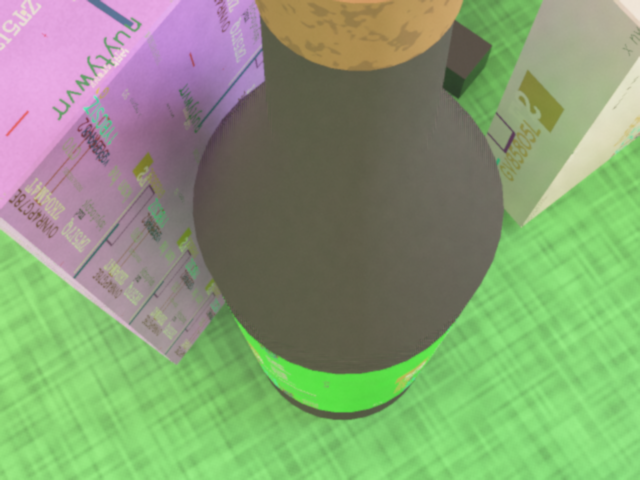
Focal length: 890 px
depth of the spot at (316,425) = 39 cm.
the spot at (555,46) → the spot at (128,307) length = 16 cm.
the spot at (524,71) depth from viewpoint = 31 cm.
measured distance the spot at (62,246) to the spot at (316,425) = 19 cm.
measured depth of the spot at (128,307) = 29 cm.
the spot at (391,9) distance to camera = 11 cm.
